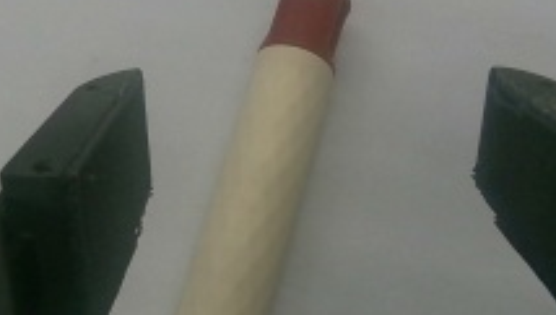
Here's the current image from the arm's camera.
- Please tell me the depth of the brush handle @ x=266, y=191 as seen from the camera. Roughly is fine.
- About 6 in.
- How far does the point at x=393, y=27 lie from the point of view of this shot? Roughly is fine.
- About 7 in.
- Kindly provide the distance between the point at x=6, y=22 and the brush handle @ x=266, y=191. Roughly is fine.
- About 5 in.
